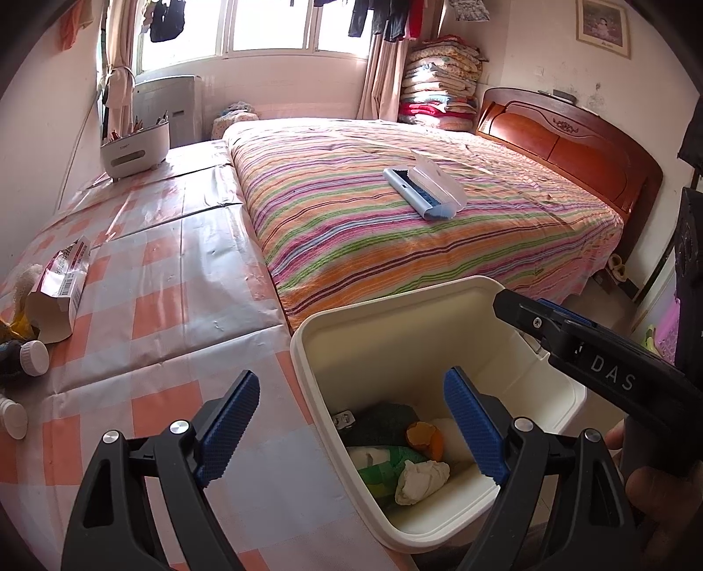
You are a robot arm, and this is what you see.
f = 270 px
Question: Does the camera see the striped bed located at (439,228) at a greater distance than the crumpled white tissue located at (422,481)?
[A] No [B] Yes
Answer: B

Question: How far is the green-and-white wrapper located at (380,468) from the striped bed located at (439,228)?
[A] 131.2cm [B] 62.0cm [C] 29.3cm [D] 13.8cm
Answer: C

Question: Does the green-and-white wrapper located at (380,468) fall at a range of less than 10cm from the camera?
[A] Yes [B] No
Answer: B

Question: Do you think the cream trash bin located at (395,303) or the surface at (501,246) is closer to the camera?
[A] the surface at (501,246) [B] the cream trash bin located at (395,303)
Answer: B

